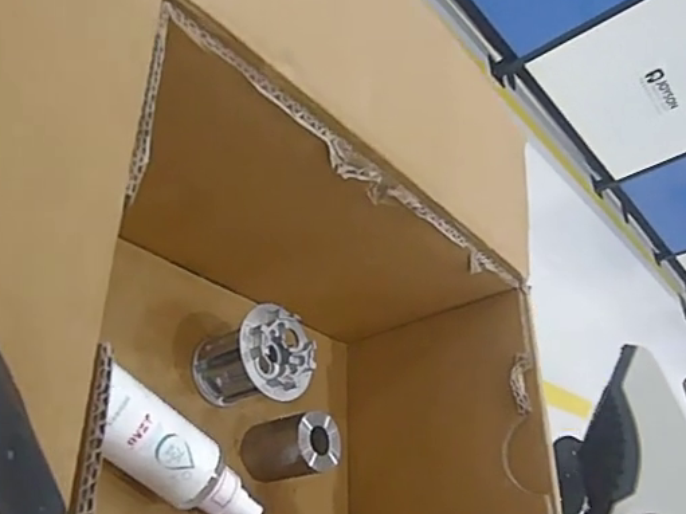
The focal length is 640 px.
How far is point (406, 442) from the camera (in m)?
0.448
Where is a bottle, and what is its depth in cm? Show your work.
Location: (152, 443)
Edges: (149, 488), (196, 428)
Span in pixels = √((196 − 149)² + (488 − 428)²) = 76 px
True span ≈ 3.8 cm
Distance from the camera = focal length × true span / span in pixels = 640 × 3.8 / 76 = 32.0 cm
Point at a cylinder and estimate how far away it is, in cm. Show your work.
Location: (289, 448)
Edges: (242, 457), (339, 437)
Span in pixels = √((339 − 242)² + (457 − 437)²) = 99 px
True span ≈ 6.1 cm
Distance from the camera = focal length × true span / span in pixels = 640 × 6.1 / 99 = 39.4 cm
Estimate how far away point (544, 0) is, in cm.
276.7
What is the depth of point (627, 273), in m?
3.985
